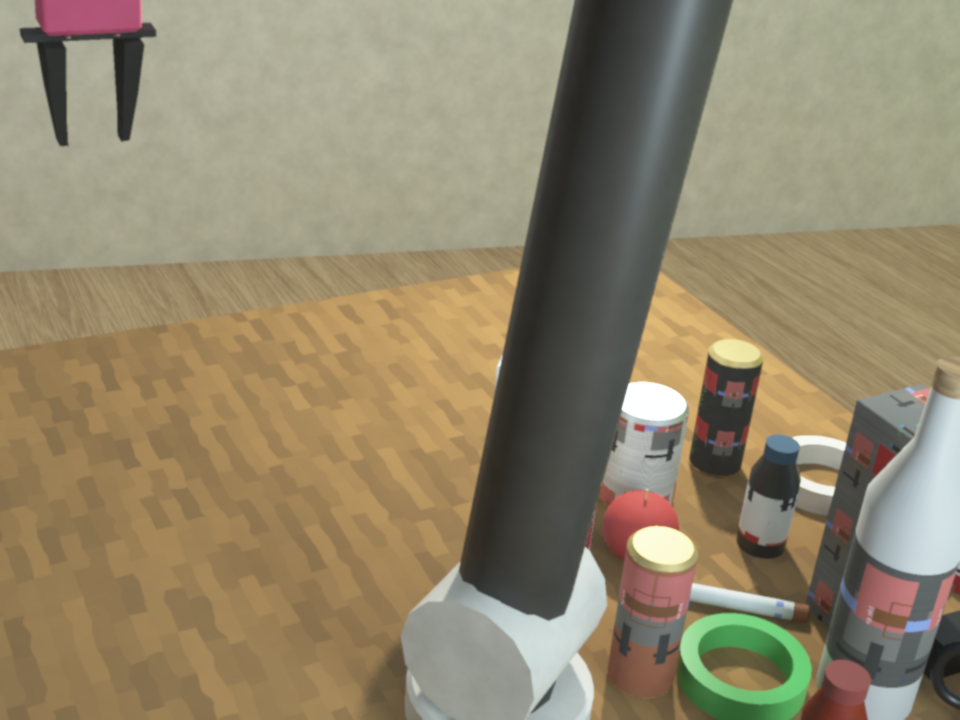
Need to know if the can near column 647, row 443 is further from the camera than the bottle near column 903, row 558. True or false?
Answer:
True
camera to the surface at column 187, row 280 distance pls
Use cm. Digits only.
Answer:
348.5
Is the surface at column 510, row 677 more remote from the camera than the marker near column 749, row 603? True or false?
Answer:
False
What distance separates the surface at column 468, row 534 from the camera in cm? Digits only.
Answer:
88.2
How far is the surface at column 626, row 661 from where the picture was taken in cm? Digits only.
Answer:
98.3
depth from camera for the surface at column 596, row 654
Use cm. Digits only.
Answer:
103.9
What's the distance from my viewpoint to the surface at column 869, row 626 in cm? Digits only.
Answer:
95.2
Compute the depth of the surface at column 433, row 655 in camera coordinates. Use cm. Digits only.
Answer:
89.8
